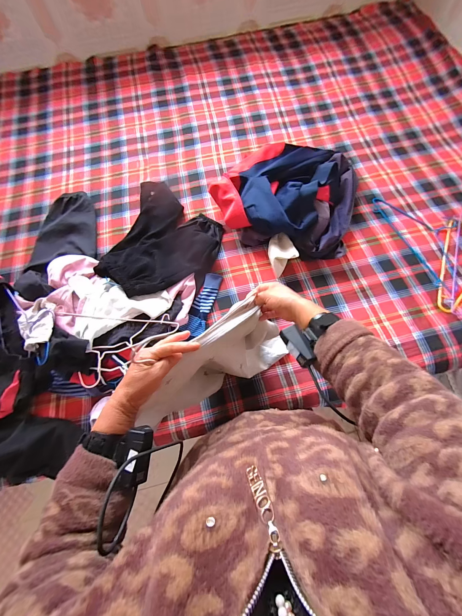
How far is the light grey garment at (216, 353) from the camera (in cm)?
58.2
